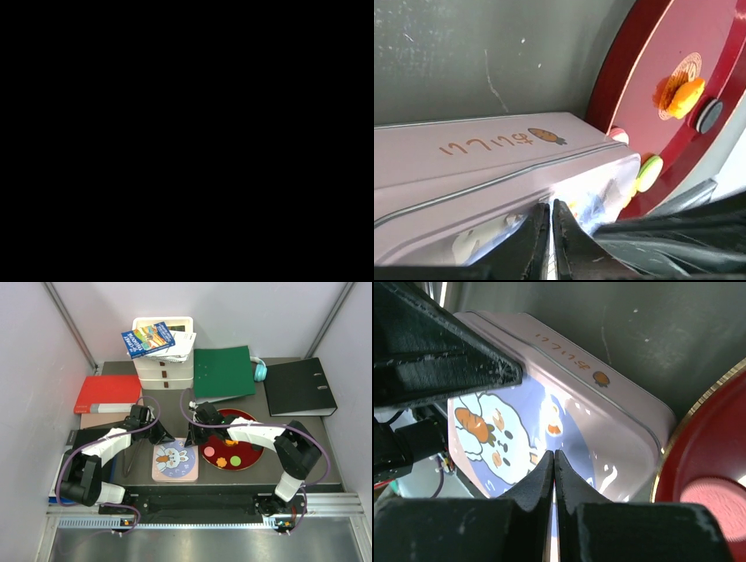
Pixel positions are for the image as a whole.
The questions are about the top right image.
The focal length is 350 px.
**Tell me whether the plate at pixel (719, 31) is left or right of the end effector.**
right

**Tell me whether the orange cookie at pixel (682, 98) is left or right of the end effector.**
right

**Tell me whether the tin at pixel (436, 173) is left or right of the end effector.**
left

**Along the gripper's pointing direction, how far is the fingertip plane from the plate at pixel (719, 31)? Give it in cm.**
23.9 centimetres

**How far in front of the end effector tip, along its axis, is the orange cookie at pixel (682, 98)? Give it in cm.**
18.0 centimetres

